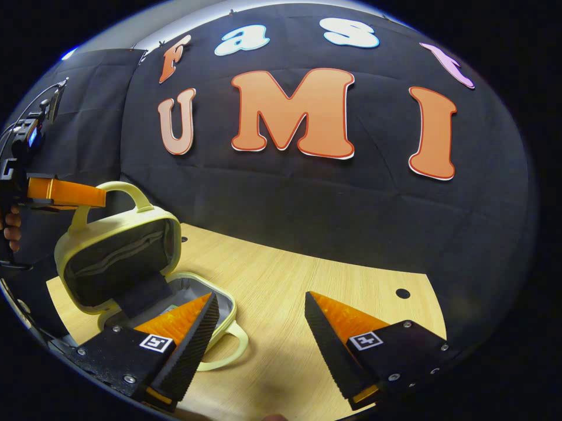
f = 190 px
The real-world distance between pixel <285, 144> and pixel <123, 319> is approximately 65 centimeters.
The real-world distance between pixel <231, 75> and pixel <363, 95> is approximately 42 centimeters.
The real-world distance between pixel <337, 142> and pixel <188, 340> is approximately 52 centimeters.
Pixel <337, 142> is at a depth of 46 centimeters.
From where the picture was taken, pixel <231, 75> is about 46 centimeters away.
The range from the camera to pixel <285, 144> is 50 centimeters.
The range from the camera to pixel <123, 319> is 22 centimeters.
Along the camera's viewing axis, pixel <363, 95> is 38 centimeters out.
